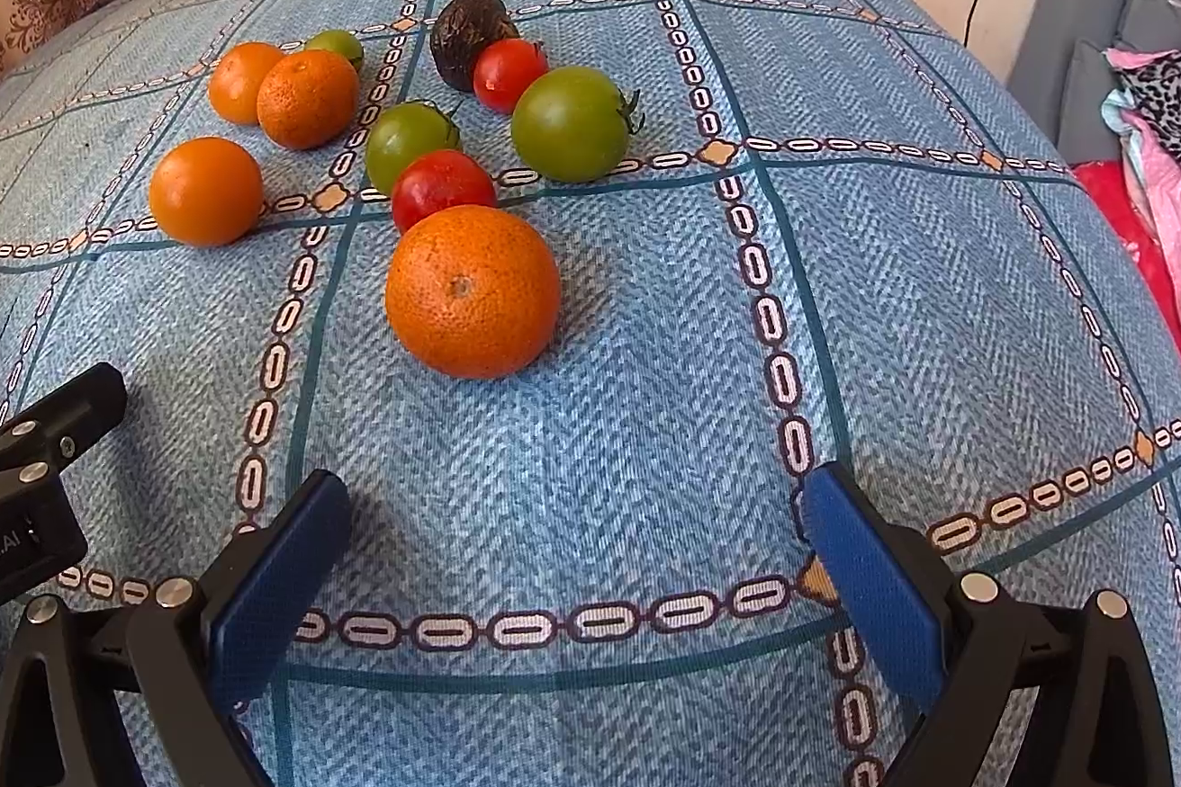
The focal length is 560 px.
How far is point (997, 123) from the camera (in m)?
0.195
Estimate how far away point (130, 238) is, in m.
0.157
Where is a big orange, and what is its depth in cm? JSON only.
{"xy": [473, 283], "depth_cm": 10.9}
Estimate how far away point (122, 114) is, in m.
0.215
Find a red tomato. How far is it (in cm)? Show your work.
Pixel: (437, 182)
Opposite edges: (391, 199), (485, 172)
Span in the image = √((485 − 391)² + (199 − 172)²) = 98 px
Real span ≈ 2.6 cm
Depth = focal length × real span ÷ span in the image = 560 × 2.6 ÷ 98 = 14.9 cm
